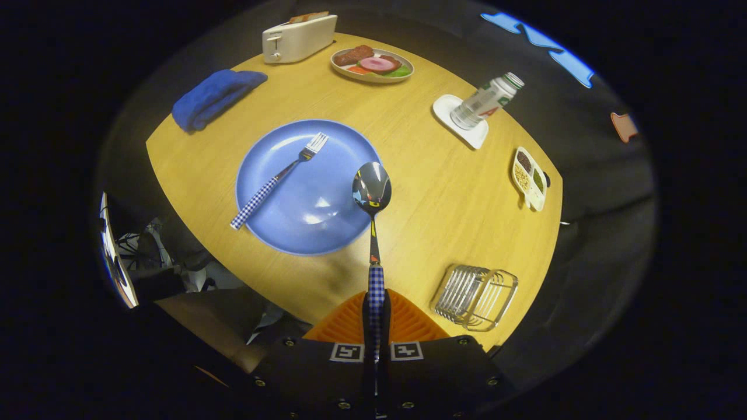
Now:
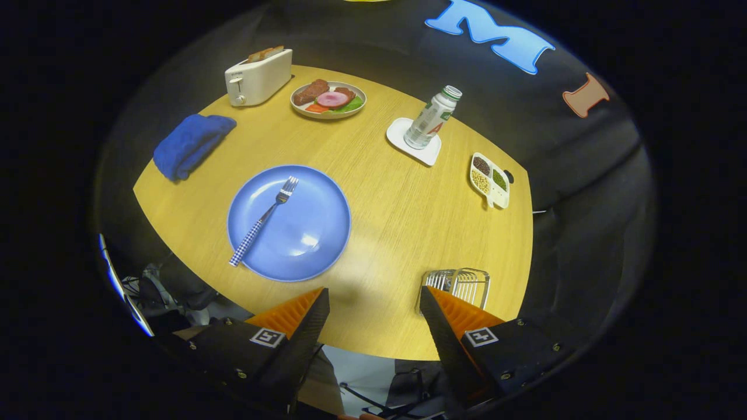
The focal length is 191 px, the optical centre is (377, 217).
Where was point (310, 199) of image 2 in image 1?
[339, 160]
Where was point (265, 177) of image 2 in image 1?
[291, 130]
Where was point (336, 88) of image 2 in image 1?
[381, 56]
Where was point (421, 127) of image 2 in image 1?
[474, 107]
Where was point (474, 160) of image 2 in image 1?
[518, 154]
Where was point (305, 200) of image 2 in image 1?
[333, 160]
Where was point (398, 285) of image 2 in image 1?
[420, 274]
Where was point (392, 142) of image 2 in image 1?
[438, 116]
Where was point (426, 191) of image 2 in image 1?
[468, 174]
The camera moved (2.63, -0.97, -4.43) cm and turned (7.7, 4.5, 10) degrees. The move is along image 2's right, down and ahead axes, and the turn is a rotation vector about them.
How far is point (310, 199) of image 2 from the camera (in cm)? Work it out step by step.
Same point in image 1: (339, 160)
Lens distortion: too large to triangulate
Depth by eye: about 31.6 cm
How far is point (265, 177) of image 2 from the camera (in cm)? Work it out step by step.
Same point in image 1: (291, 130)
Lens distortion: too large to triangulate
Depth by eye: about 28.7 cm
